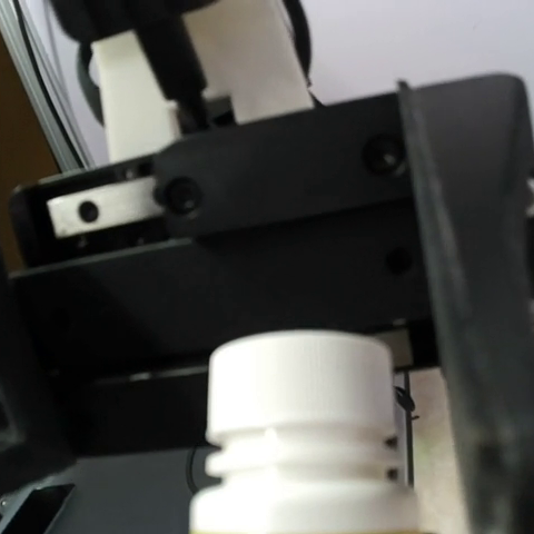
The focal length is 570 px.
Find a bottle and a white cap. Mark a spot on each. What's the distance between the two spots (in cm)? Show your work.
Bottle: pixel (302, 403), depth ~ 7.1 cm
White cap: pixel (279, 378), depth ~ 7.3 cm
Difference across the image ~ 0.4 cm
Depth difference = 7.3 - 7.1 = 0.2 cm
Distance = sqrt(difference across the image**2 + depth difference**2) = sqrt(0.4**2 + 0.2**2) = 0.4 cm
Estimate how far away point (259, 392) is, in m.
0.073
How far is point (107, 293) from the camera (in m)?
0.117
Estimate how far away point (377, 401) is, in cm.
7.6
